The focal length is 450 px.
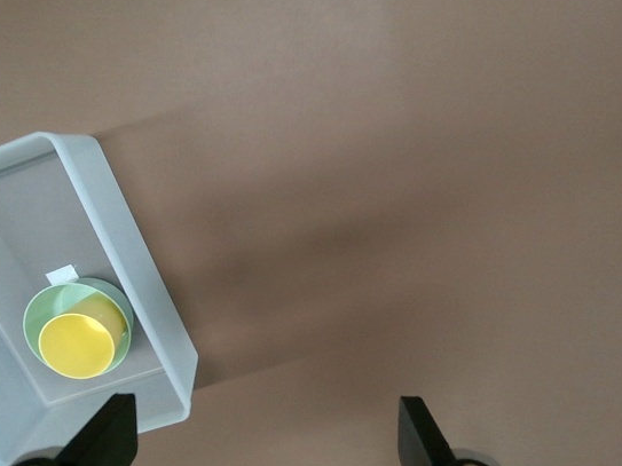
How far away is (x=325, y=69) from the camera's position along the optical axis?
46.8 centimetres

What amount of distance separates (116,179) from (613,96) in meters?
0.556

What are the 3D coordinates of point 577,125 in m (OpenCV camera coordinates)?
(0.296, -0.119, 0.498)

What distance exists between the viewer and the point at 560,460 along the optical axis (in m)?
0.647

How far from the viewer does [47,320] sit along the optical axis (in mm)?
476

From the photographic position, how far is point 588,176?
0.517 meters

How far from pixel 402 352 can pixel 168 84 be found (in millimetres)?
429

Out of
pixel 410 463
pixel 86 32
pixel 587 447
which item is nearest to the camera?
pixel 410 463

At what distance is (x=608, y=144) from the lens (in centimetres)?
50.7

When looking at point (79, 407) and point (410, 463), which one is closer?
point (410, 463)

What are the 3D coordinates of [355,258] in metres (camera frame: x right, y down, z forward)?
(0.053, 0.030, 0.537)

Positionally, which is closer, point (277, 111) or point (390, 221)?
point (277, 111)

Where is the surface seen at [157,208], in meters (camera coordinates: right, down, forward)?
(-0.177, -0.028, 0.507)

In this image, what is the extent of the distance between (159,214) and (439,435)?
44.7 cm

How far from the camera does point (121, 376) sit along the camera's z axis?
567 millimetres

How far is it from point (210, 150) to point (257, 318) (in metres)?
0.215

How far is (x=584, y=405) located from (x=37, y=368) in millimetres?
735

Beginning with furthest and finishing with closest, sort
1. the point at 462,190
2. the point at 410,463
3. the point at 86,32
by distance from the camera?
the point at 462,190
the point at 86,32
the point at 410,463

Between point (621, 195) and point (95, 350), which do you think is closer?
point (95, 350)

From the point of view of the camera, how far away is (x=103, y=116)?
1.548 ft

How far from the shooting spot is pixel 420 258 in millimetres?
541

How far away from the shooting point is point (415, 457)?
12.8cm

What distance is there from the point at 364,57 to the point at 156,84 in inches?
8.72
